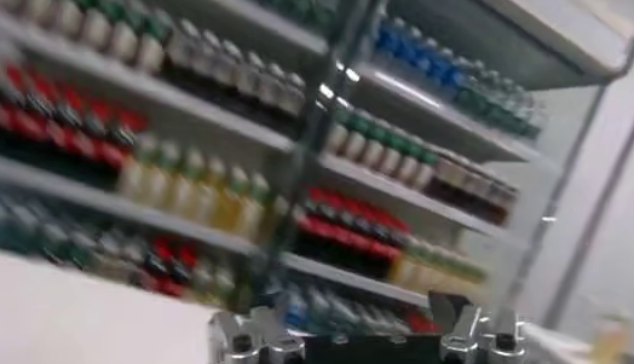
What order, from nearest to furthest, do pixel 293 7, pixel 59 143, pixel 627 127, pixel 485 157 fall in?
pixel 59 143 < pixel 293 7 < pixel 485 157 < pixel 627 127

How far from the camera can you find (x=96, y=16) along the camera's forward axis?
116.7 cm

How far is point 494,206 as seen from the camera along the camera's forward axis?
159.4 cm

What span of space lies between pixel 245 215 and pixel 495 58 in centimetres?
122.5

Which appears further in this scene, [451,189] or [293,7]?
[451,189]

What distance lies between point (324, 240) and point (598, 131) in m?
2.164

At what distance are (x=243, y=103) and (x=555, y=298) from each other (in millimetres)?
2483

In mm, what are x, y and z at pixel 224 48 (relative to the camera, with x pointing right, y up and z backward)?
(-285, 411, -1275)

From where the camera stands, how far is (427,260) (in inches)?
59.85

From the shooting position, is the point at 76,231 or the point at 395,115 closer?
the point at 76,231

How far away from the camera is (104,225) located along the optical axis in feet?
4.534

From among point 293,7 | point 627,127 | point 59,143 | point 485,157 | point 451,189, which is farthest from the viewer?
point 627,127

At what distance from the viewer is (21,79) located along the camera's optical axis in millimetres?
1183

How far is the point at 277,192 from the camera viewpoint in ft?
4.222

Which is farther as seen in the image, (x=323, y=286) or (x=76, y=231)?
(x=323, y=286)

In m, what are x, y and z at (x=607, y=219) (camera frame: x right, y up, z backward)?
(1.986, -0.254, -2.595)

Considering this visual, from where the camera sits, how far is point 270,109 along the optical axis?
1339 millimetres

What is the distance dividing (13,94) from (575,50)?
1.866m

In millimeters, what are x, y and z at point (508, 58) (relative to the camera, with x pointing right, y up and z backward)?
(799, 512, -1643)

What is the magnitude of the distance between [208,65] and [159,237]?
1.940 ft

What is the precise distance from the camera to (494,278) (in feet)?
5.271

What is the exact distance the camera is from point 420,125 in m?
1.711

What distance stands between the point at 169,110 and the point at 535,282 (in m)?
2.399
